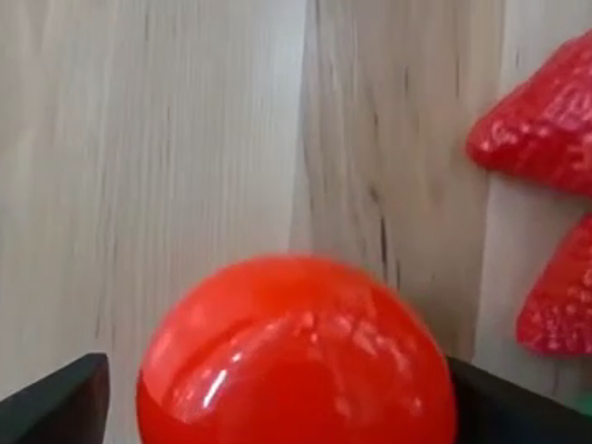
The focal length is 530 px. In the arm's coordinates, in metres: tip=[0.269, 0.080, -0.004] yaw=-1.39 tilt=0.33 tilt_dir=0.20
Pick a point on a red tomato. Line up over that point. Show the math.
Red tomato: at (295, 410)
Going straight down, the gripper lands at: (278, 382)
Gap right in the picture ~ 0.000 m
Gap up in the picture ~ 0.001 m
Picture right, in the arm's axes = (cos(yaw), sin(yaw)) = (cos(-1.39), sin(-1.39)) = (0.180, -0.984)
Picture up, in the arm's axes = (-sin(yaw), cos(yaw)) = (0.984, 0.180)
Move = gap right * picture right + gap up * picture up = 0.000 * (0.180, -0.984) + 0.001 * (0.984, 0.180) = (0.001, 0.000) m
Goal = tip + move = (0.269, 0.080) + (0.001, 0.000) = (0.270, 0.080) m
Length of the move = sqrt(0.001**2 + 0.000**2) = 0.001 m
Already lined up (within 0.02 m)? 0.001 < 0.02, so yes
